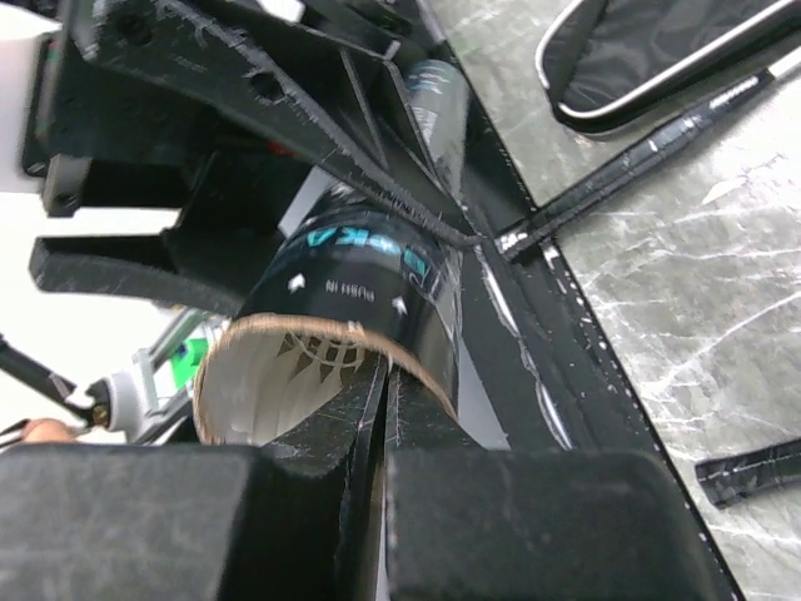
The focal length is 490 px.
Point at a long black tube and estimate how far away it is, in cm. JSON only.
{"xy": [732, 478], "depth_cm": 30.0}
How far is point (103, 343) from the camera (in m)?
0.999
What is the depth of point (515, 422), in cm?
42.2
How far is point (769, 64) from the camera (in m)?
0.297
